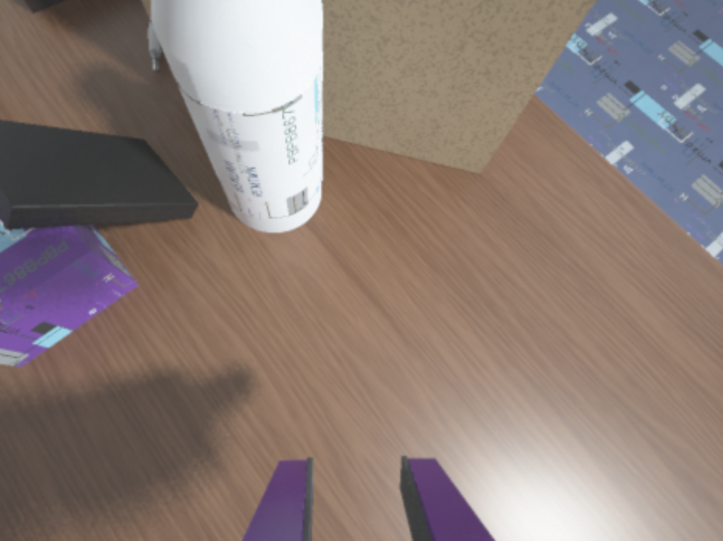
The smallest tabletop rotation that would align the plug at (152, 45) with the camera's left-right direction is 79°.
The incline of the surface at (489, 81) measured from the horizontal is 90°.
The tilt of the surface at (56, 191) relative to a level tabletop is 46°.
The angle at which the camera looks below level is 69°.
